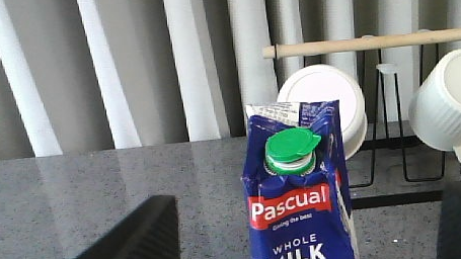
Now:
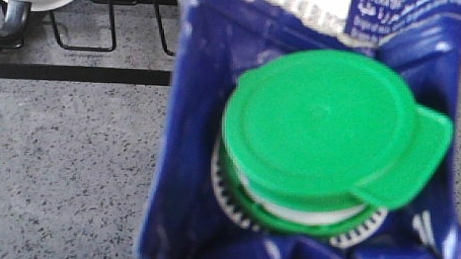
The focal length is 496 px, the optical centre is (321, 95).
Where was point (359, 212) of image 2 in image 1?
moved
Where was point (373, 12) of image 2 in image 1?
moved
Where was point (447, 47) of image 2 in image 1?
moved
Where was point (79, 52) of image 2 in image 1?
hidden
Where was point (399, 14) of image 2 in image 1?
moved
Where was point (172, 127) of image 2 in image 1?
on the gripper
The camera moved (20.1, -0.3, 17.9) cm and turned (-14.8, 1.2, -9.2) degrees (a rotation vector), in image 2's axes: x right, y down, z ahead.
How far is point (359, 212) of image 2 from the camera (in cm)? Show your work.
Same point in image 1: it moved, so can't triangulate
Depth by eye: about 7.3 cm
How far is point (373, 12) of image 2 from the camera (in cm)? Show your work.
Same point in image 1: it moved, so can't triangulate
Depth by eye: about 8.6 cm
